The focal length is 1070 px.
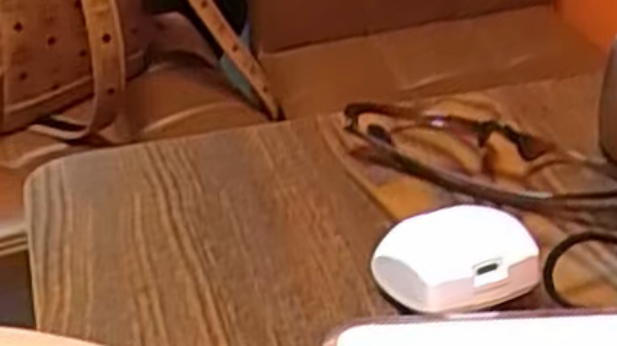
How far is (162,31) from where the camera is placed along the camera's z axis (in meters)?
1.291

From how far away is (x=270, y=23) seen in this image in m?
1.445

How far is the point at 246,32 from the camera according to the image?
1.469 m

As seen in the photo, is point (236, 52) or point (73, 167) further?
point (236, 52)

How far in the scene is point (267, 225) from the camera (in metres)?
0.450

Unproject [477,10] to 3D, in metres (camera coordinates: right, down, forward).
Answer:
(0.229, -0.220, 1.446)

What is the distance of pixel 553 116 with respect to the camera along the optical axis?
0.534 metres

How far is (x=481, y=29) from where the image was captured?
138.6cm

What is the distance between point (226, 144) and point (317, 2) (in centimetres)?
92.2

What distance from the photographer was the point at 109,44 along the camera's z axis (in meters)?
1.063

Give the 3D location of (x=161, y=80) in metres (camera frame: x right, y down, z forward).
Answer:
(-0.180, -0.114, 1.328)

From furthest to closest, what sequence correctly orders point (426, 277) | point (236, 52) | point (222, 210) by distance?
1. point (236, 52)
2. point (222, 210)
3. point (426, 277)

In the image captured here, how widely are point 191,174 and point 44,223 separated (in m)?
0.071

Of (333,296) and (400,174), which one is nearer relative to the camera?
(333,296)

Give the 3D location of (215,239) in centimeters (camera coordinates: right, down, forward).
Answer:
(-3.9, 2.8, 44.5)

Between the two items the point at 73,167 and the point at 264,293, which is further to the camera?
the point at 73,167

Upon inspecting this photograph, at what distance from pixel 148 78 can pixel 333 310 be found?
960 mm

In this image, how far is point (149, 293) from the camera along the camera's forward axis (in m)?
0.411

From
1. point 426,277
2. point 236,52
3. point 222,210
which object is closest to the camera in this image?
point 426,277

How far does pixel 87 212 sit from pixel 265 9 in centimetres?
98.8

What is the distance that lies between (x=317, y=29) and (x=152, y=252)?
103.6cm

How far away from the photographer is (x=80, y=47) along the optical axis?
3.903ft

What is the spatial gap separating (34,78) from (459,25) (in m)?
0.538
